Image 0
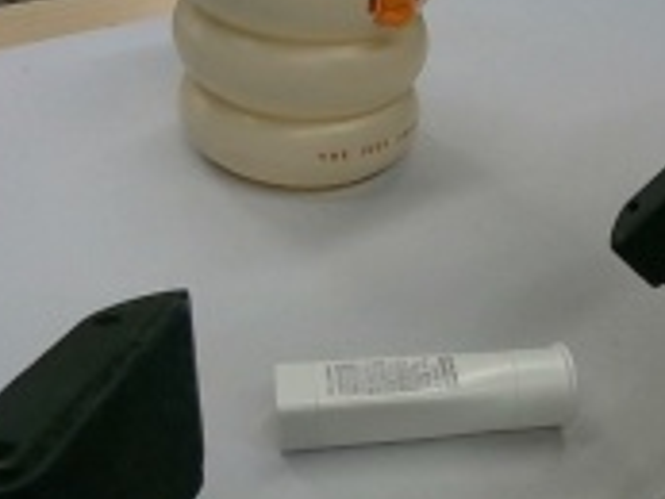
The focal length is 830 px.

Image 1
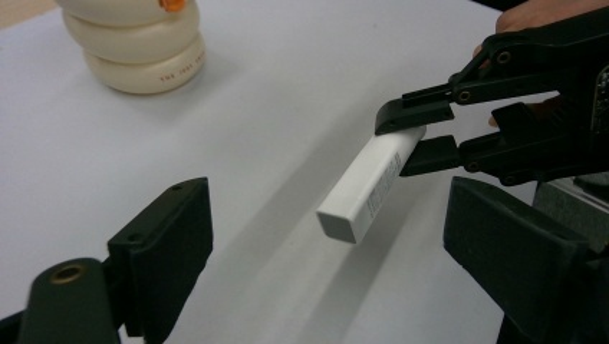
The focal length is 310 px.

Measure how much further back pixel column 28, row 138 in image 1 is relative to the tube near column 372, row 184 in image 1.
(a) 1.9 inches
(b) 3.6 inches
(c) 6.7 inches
b
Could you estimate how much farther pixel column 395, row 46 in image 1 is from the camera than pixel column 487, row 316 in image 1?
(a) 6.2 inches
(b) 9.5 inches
a
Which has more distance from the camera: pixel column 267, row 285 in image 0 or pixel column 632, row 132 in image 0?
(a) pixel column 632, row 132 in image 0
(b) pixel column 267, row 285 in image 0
a
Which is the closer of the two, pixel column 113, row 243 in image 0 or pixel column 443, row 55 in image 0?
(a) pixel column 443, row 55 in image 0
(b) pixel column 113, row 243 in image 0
b
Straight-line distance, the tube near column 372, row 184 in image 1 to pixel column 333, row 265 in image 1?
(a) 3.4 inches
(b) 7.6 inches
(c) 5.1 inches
a
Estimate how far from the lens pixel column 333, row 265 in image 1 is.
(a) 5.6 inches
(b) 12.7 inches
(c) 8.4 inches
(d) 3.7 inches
c
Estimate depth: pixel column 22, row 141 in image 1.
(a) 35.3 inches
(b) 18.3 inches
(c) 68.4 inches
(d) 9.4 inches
d
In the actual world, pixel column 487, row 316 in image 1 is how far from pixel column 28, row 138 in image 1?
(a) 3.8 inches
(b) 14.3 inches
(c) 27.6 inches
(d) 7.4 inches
b
